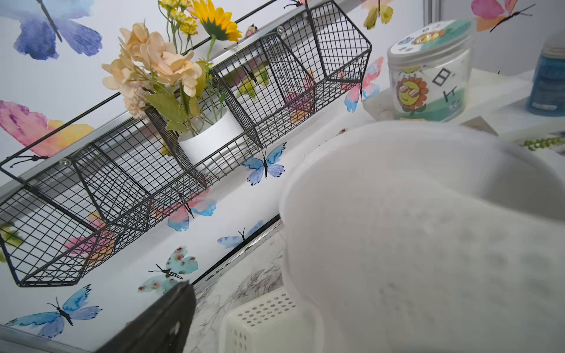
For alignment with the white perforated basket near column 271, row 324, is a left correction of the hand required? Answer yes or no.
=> Yes
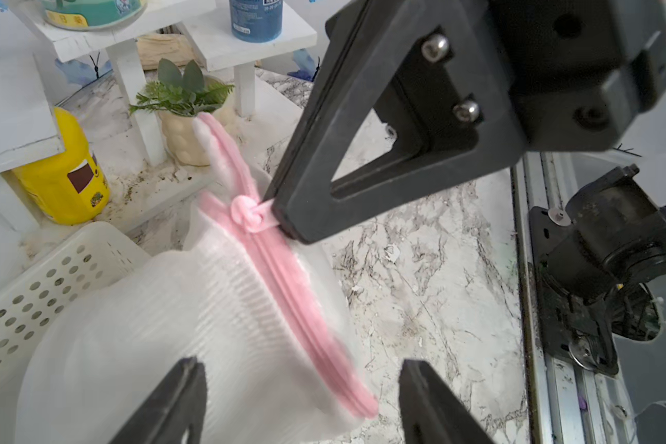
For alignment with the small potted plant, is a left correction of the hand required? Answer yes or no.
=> Yes
